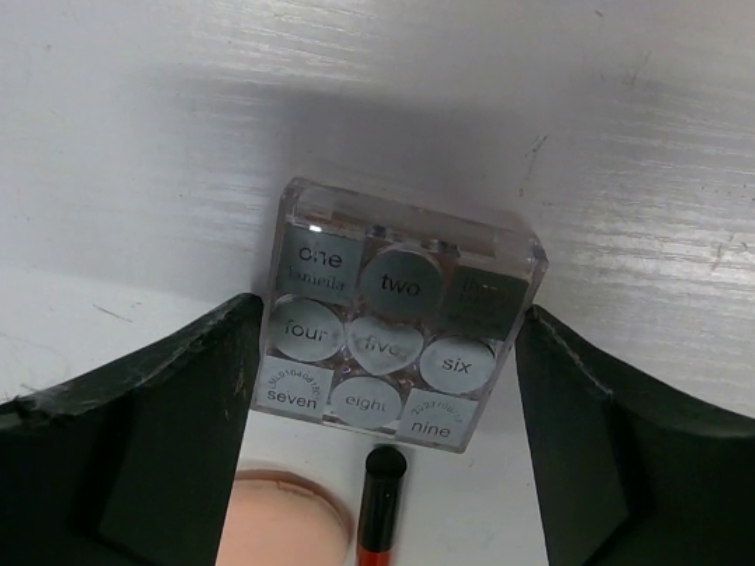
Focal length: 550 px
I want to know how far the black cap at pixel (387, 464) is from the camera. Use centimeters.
approximately 17.5 centimeters
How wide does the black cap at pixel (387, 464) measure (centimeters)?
approximately 1.2 centimeters
